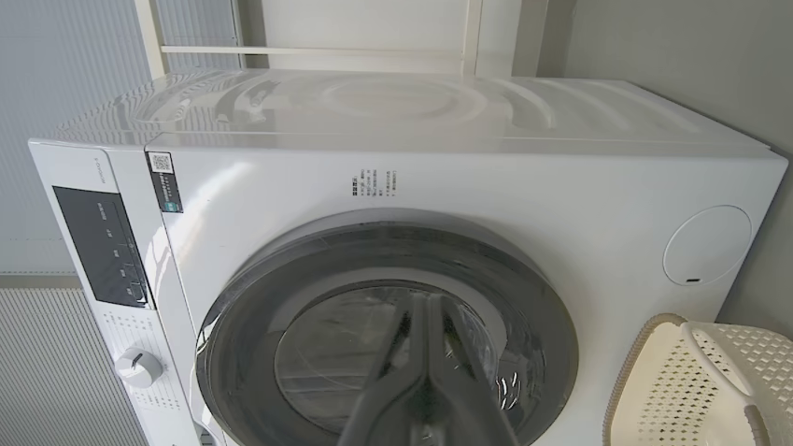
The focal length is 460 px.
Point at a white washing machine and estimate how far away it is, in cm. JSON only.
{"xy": [278, 197], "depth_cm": 45.0}
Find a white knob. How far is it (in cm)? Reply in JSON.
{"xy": [137, 366], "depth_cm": 53.8}
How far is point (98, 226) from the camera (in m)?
0.461
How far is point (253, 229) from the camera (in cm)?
46.6
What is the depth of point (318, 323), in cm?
53.6
